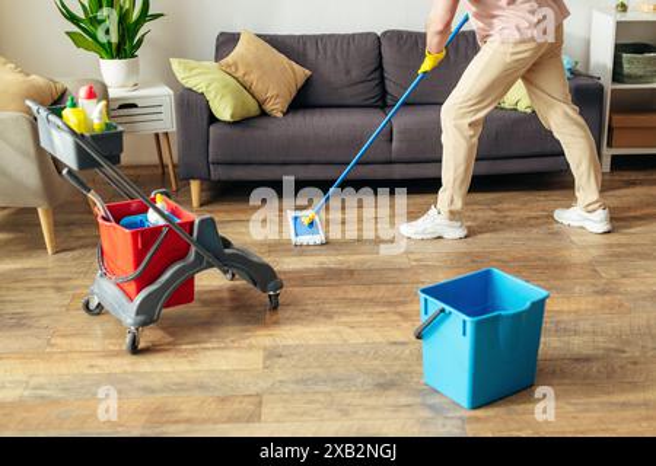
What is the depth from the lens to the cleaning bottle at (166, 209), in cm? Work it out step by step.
Opposite edges: (160, 193), (160, 225)
Real size across the view ≈ 9.7 cm
Size in the image = 225 − 193 = 32 px
Focal length ≈ 950 px
Distance = focal length × real size / size in the image = 950 × 9.7 / 32 = 288.0 cm
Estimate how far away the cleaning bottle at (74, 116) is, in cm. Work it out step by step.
Opposite edges: (65, 102), (88, 133)
Real size across the view ≈ 10.8 cm
Size in the image = √((88 − 65)² + (133 − 102)²) = 39 px
Distance = focal length × real size / size in the image = 950 × 10.8 / 39 = 263.1 cm
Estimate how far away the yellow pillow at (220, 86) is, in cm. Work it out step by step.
Opposite edges: (177, 58), (243, 119)
Real size across the view ≈ 38.7 cm
Size in the image = √((243 − 177)² + (119 − 58)²) = 90 px
Distance = focal length × real size / size in the image = 950 × 38.7 / 90 = 408.5 cm
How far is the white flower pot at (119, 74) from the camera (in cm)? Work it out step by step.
Opposite edges: (100, 72), (139, 72)
Real size across the view ≈ 17.8 cm
Size in the image = 139 − 100 = 39 px
Distance = focal length × real size / size in the image = 950 × 17.8 / 39 = 433.6 cm
